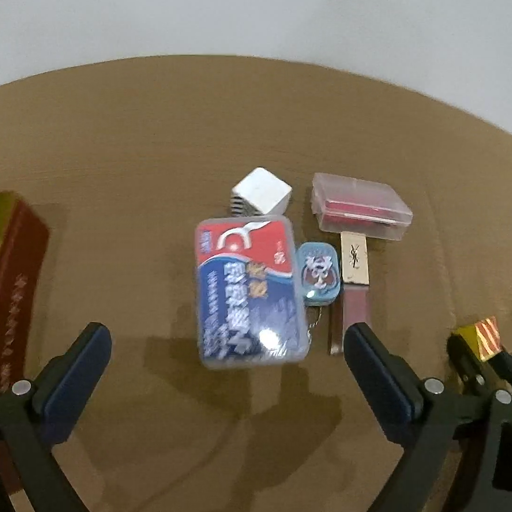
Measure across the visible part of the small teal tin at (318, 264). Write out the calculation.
Real size ≈ 3.9 cm
Opposite edges: (316, 241), (323, 306)
Apparent size = √((323 − 316)² + (306 − 241)²) = 65 px
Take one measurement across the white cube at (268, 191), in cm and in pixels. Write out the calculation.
Real size ≈ 3.8 cm
Opposite edges: (231, 192), (291, 191)
Apparent size = √((291 − 231)² + (192 − 191)²) = 60 px
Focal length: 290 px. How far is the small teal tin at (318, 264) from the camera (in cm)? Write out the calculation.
Depth = focal length × real size ÷ apparent size = 290 × 3.9 ÷ 65 = 17.4 cm
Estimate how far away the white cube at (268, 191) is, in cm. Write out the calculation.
Depth = focal length × real size ÷ apparent size = 290 × 3.8 ÷ 60 = 18.4 cm
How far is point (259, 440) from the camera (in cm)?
14.4
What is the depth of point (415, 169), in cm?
23.7
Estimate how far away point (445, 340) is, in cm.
16.9
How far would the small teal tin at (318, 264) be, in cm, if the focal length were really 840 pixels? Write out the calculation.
Depth = focal length × real size ÷ apparent size = 840 × 3.9 ÷ 65 = 50.4 cm
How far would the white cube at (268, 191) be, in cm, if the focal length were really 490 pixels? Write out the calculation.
Depth = focal length × real size ÷ apparent size = 490 × 3.8 ÷ 60 = 31.0 cm
